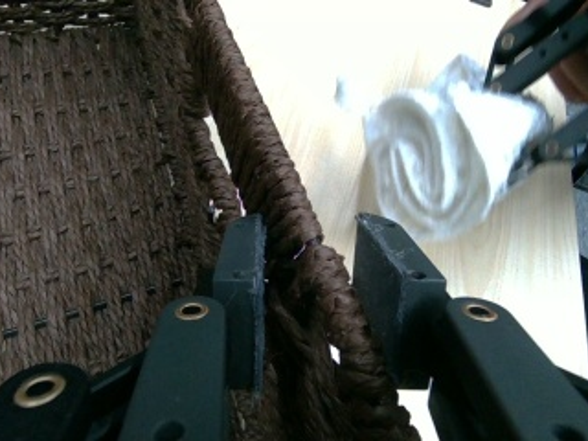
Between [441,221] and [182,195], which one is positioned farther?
[182,195]

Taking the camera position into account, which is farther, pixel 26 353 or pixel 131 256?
pixel 131 256

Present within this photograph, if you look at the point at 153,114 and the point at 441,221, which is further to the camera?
the point at 153,114

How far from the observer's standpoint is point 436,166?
0.556 ft

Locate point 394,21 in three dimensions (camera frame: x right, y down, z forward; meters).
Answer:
(0.088, -0.176, 0.355)

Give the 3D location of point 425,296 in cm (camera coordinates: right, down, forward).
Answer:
(2.4, 1.4, 7.3)

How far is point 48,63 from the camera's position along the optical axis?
23.1 cm

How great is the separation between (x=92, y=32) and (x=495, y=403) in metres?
0.288

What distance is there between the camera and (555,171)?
11.83 inches

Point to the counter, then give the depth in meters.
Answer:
[327,56], 0.313 meters

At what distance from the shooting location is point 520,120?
0.572 ft

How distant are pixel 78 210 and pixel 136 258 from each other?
4.0 cm

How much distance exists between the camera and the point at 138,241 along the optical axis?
200mm

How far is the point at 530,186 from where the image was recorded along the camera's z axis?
0.941ft

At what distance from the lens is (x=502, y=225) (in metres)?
0.263

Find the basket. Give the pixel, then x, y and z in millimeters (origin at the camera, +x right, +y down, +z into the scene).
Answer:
(24,184), at (-139, -19, 199)

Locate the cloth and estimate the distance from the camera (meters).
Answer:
(438, 157), 0.168 meters

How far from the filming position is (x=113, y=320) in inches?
7.10

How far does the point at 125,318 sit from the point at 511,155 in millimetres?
184

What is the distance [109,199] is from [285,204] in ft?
0.475
